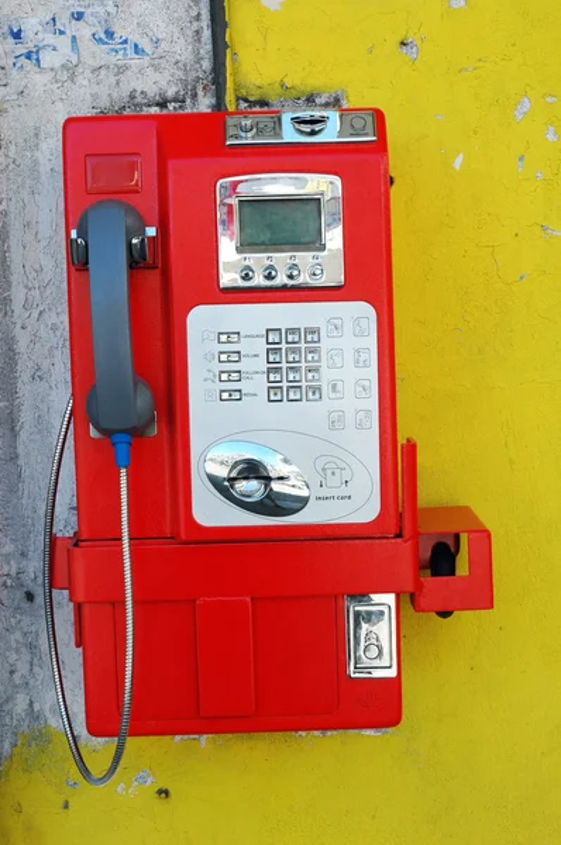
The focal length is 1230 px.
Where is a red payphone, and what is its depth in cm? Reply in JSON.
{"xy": [243, 430], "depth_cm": 111.0}
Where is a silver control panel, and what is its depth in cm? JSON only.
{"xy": [284, 414], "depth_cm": 110.8}
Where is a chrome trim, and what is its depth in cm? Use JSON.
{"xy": [282, 252], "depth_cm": 110.3}
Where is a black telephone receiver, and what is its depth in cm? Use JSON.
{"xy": [110, 316], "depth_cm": 108.7}
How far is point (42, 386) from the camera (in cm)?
133.1
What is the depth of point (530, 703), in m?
1.35
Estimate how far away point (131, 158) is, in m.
1.14
